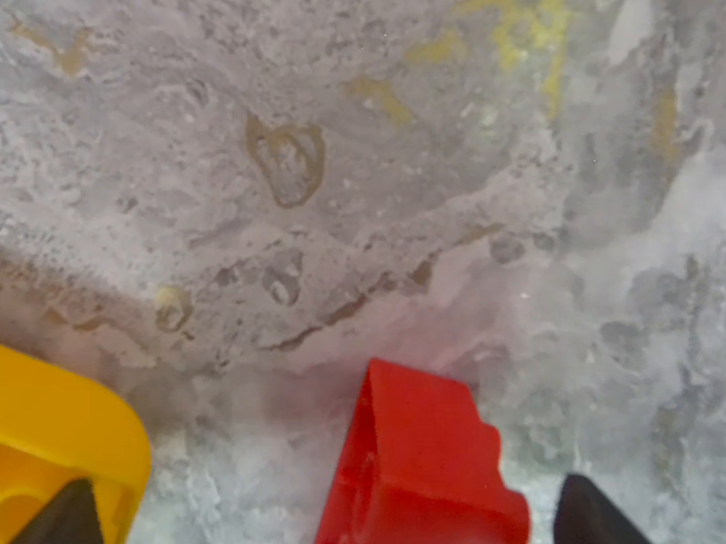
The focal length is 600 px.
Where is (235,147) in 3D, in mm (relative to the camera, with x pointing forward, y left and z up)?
(102, 22, 21)

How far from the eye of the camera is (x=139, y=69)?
3.80 inches

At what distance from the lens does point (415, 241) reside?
0.362 ft

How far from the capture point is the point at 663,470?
0.426 ft

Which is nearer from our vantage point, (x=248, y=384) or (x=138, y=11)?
(x=138, y=11)

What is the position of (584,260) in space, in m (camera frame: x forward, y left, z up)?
(0.113, -0.040, 0.003)

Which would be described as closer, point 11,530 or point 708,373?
point 11,530

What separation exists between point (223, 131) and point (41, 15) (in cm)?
3.5

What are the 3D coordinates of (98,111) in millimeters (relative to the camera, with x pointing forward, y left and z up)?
(99, 46, 26)

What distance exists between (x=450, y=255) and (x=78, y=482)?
0.231ft

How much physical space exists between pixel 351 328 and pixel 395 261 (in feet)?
0.05

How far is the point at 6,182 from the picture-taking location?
10.2 cm

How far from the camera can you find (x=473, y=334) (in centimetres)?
11.7

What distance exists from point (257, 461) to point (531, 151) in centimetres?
7.6

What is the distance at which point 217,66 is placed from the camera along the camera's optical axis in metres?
0.10

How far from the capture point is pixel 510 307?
0.12 m

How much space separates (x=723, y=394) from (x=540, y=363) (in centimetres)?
3.6

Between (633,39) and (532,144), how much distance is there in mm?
23

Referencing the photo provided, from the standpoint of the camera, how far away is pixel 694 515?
0.13 metres

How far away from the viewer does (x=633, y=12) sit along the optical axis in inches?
3.88
